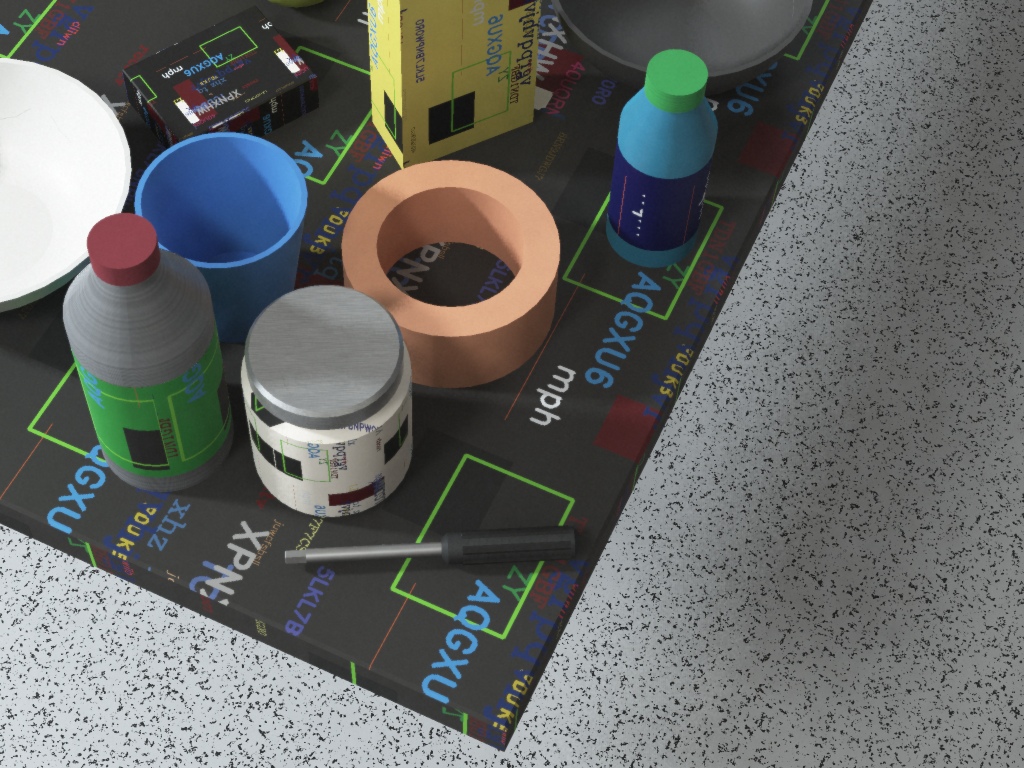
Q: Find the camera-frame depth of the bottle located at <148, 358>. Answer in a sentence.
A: The bottle located at <148, 358> lies at roughly 826 millimeters from the camera.
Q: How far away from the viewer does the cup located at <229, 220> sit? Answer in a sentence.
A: Seen from the camera, the cup located at <229, 220> lies at a depth of 980 millimeters.
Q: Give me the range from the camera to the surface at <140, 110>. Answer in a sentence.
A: From where the picture was taken, the surface at <140, 110> is about 1043 millimeters away.
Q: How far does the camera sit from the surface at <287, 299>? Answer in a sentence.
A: The distance from the camera to the surface at <287, 299> is 870 millimeters.
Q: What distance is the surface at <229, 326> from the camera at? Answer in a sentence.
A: From where the picture was taken, the surface at <229, 326> is about 953 millimeters away.
